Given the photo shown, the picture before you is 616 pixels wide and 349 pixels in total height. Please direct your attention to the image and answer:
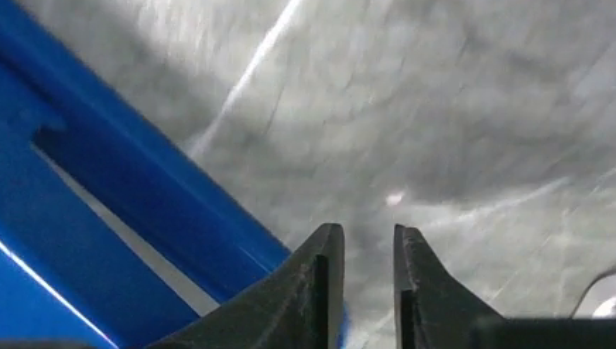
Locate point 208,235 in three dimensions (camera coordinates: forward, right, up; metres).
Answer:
(0.155, -0.024, -0.015)

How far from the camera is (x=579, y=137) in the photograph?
14.7 cm

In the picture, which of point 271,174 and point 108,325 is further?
point 271,174

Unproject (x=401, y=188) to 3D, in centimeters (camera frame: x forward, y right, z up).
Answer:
(15.8, 2.5, -0.4)

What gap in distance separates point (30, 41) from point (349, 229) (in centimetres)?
8.7

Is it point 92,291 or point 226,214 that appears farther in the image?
point 226,214

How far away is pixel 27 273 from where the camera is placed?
12.8 cm

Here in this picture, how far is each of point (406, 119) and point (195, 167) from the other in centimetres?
5.2

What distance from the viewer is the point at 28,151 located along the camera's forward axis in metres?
0.132

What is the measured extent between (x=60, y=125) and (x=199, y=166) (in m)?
0.033

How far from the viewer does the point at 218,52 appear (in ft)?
0.454

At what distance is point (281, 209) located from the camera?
164 millimetres

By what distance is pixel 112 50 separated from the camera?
139 mm

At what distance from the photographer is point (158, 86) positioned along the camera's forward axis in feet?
0.473

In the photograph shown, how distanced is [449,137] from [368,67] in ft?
0.092

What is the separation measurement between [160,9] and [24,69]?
0.101ft

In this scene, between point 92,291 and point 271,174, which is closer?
point 92,291

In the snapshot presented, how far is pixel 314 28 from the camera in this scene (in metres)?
0.134

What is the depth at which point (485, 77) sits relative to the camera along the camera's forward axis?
5.45 inches

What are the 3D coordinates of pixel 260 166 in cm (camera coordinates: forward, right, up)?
(15.6, -1.1, 0.2)

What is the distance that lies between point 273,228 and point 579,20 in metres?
0.093
